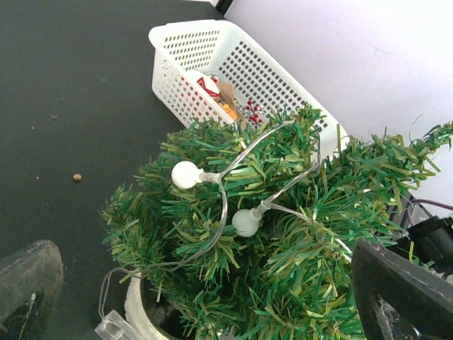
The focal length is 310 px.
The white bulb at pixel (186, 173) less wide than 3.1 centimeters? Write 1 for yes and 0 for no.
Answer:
1
